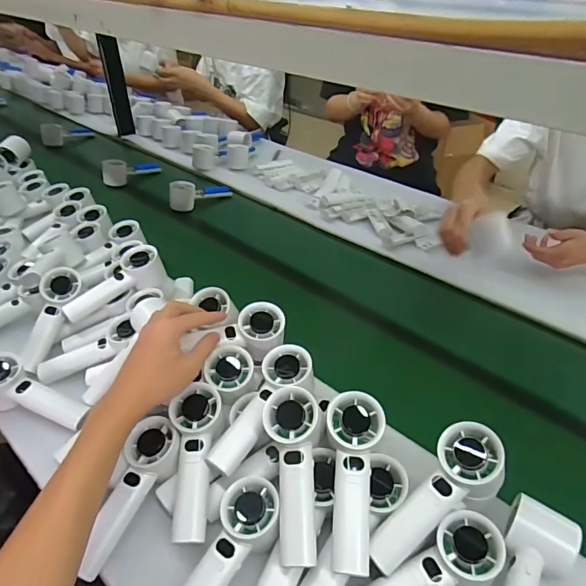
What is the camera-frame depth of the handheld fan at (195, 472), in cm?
48.2
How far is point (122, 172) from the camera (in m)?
1.13
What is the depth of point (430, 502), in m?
0.40
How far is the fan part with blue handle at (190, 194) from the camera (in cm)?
106.9
